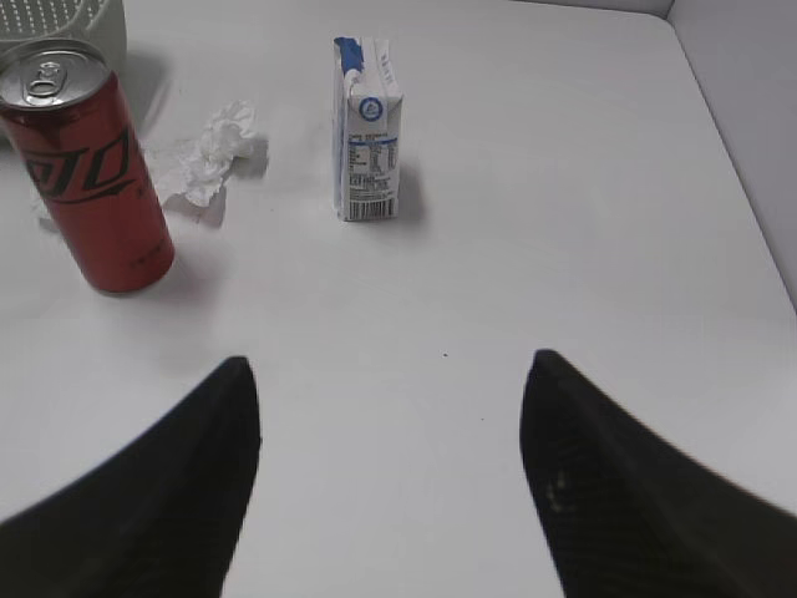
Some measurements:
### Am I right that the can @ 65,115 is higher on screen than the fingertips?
yes

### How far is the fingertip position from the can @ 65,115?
23.5 centimetres

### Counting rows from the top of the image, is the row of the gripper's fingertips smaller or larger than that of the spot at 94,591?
smaller

